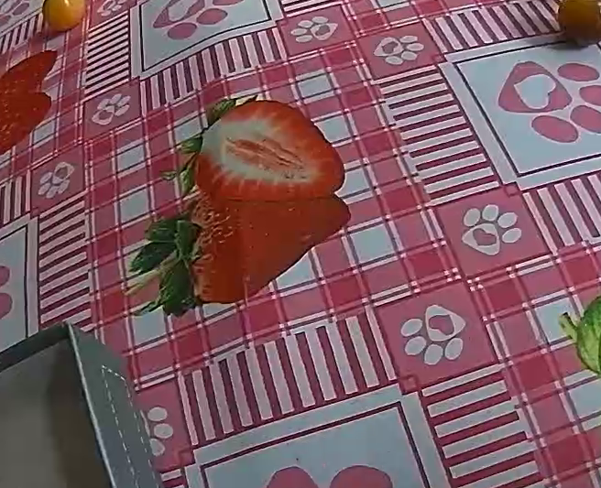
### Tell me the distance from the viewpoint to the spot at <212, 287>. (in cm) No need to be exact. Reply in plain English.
In this image, the depth of the spot at <212, 287> is roughly 19cm.

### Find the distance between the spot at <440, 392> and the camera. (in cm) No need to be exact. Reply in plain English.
The z-distance from the camera to the spot at <440, 392> is 16cm.

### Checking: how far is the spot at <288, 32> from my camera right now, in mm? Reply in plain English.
Along the camera's viewing axis, the spot at <288, 32> is 246mm out.

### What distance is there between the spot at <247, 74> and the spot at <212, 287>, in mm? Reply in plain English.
Going straight from the spot at <247, 74> to the spot at <212, 287> covers 98mm.

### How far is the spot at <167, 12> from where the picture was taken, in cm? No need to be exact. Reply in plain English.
In camera coordinates, the spot at <167, 12> has a depth of 28cm.

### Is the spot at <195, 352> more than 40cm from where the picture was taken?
No.

